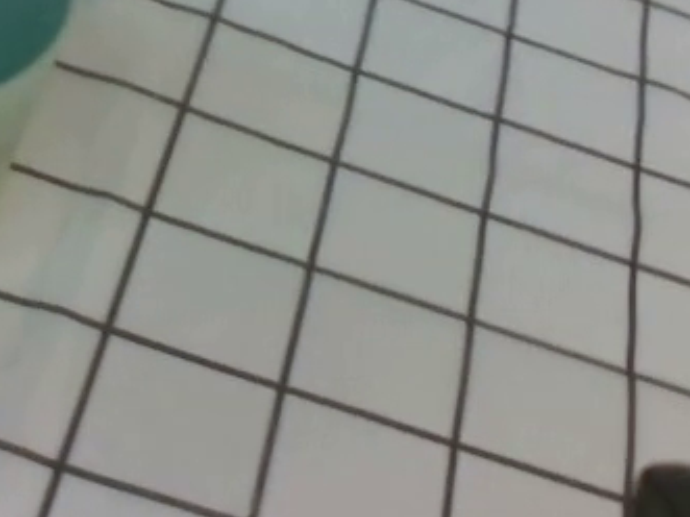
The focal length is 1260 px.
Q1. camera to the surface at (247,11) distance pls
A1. Depth: 39.9 centimetres.

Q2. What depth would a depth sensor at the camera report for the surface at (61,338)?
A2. About 31.5 centimetres from the camera.

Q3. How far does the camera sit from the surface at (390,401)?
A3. I'd say 33.9 centimetres.

